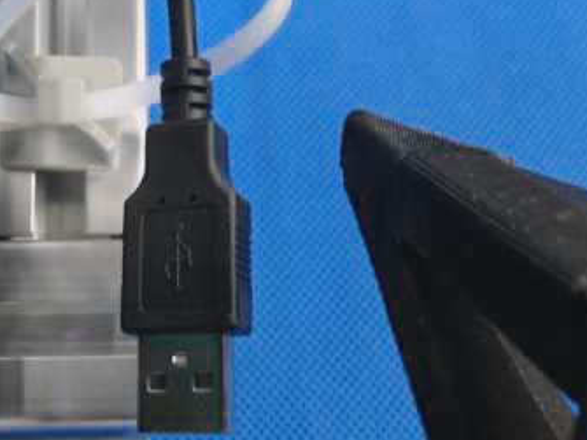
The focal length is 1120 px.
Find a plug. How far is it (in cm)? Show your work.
Position in the image: (188, 221)
Edge pixels: (186, 120), (186, 432)
Span in pixels = 432 - 120 = 312 px
True span ≈ 3.9 cm
Depth = focal length · true span / span in pixels = 1120 · 3.9 / 312 = 14.0 cm
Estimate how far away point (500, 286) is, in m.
0.098
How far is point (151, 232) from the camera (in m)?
0.142
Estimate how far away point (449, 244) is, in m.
0.111
